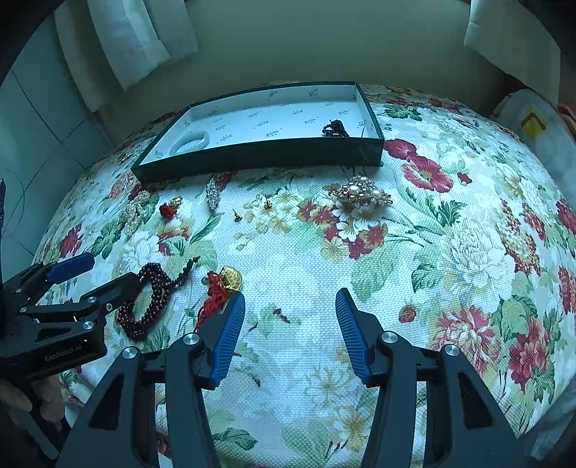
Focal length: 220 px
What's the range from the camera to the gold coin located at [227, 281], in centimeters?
15.8
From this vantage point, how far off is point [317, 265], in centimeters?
16.4
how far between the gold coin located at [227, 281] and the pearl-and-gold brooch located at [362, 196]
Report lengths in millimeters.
127
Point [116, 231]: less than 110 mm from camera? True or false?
false
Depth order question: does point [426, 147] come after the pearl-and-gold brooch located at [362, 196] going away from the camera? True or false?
true
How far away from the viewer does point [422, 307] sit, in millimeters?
132
